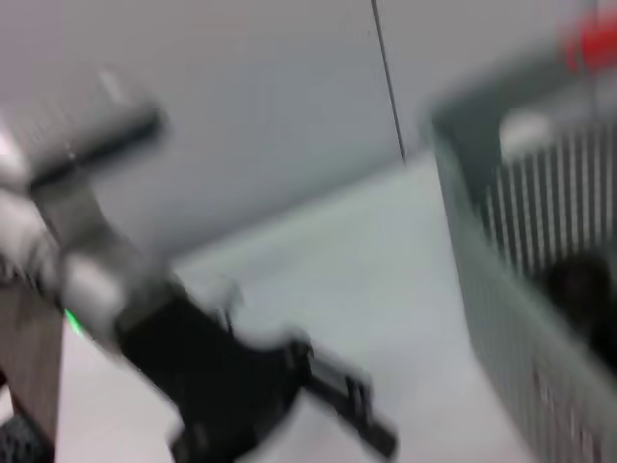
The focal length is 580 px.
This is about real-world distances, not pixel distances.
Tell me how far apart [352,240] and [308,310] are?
9.6 centimetres

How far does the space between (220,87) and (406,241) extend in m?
0.24

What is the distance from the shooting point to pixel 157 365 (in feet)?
1.08

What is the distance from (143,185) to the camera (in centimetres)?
62.7

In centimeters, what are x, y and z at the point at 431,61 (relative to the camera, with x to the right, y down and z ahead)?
(12.6, -18.7, 63.3)

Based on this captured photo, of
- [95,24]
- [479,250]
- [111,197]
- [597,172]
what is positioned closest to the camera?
[479,250]

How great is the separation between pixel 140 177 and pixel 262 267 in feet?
0.54

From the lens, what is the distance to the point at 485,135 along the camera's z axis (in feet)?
1.31

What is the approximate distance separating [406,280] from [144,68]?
31.6 cm

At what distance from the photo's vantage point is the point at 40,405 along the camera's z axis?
149.9cm

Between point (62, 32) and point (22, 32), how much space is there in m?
0.03

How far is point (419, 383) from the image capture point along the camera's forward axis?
44.7 cm

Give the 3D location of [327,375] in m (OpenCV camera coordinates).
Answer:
(0.008, 0.082, 0.340)

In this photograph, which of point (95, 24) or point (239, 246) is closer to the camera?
point (95, 24)

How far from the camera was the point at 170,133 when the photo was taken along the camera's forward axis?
0.60 metres

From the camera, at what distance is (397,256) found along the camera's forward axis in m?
0.56

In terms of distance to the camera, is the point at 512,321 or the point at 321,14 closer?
the point at 512,321

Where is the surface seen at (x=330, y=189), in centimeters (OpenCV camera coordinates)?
(1.9, -5.3, 68.6)

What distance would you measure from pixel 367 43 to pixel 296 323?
29.4 centimetres

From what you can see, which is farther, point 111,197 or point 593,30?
point 111,197

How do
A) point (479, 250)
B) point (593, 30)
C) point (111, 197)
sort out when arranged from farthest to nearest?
point (111, 197) → point (593, 30) → point (479, 250)

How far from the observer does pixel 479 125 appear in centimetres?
39.2

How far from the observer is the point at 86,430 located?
499 mm
